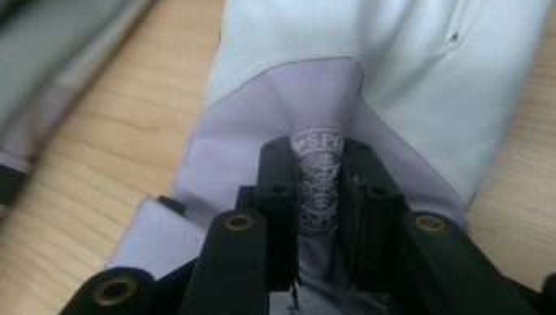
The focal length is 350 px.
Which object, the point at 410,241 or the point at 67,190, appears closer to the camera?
the point at 410,241

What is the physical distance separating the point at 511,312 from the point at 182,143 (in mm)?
134

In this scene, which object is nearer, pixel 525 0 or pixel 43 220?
pixel 525 0

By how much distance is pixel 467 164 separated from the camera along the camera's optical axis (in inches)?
4.34

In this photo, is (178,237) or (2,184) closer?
(178,237)

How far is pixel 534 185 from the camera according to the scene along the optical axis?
12.1cm

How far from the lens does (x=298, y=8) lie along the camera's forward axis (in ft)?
0.395

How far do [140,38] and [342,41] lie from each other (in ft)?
0.389

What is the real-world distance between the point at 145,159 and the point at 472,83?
131 mm

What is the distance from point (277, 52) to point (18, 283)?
0.146 metres

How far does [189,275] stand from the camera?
69mm

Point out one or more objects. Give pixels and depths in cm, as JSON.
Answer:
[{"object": "snowflake logo", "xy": [324, 194], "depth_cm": 9.3}]

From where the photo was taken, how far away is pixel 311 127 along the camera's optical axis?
97 millimetres

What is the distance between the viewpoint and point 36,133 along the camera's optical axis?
0.161m

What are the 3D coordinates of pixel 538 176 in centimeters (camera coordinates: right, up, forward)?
(9.1, -0.6, 12.2)

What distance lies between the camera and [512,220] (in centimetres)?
11.9

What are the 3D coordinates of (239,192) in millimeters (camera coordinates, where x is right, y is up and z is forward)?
(-10, -9, 91)

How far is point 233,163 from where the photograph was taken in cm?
12.6
